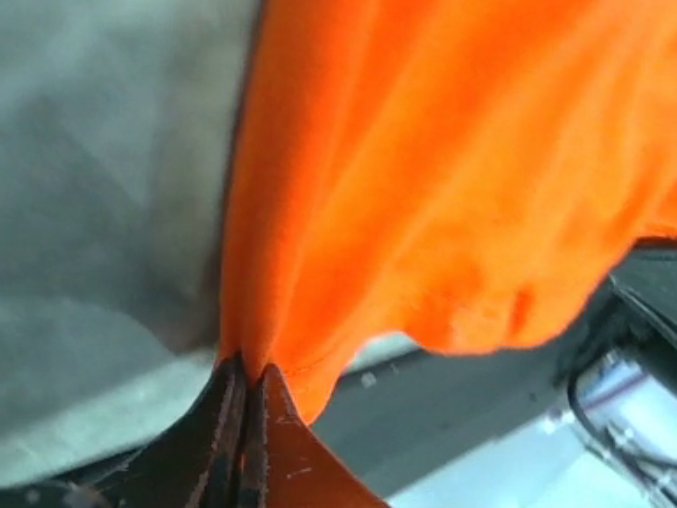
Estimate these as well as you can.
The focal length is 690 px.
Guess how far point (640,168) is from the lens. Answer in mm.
223
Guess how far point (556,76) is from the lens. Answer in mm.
168
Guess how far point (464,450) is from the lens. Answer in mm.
375
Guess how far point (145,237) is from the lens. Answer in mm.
121
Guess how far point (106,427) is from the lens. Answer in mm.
151
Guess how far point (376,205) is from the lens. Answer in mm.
157
